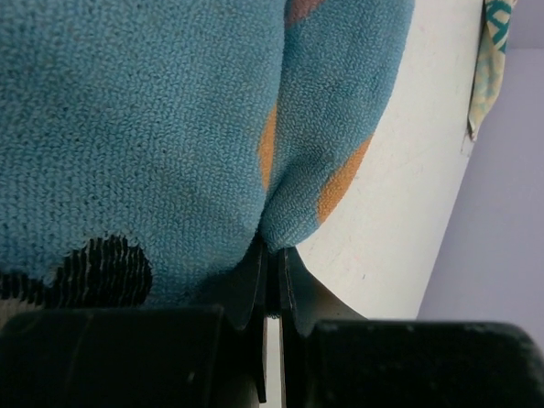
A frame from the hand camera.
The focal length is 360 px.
What's the depth of point (70, 74) in this frame? 75 millimetres.
What distance separates point (192, 170) from the camera? 107 millimetres.
Is it point (249, 166) or point (67, 297) that's farther from the camera? Point (249, 166).
how far away is point (542, 239) from the camera in this shot 552 millimetres.
What's nearer the camera in this picture, point (304, 76) or point (469, 189)? Point (304, 76).
